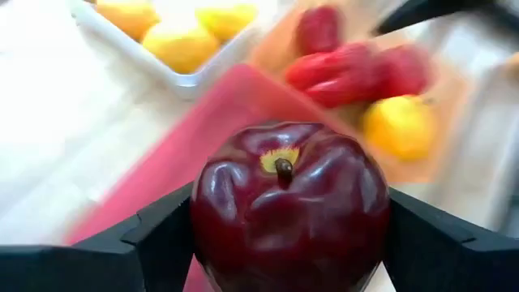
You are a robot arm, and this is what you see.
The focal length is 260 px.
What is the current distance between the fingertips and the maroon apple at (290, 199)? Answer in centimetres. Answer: 4.0 centimetres.
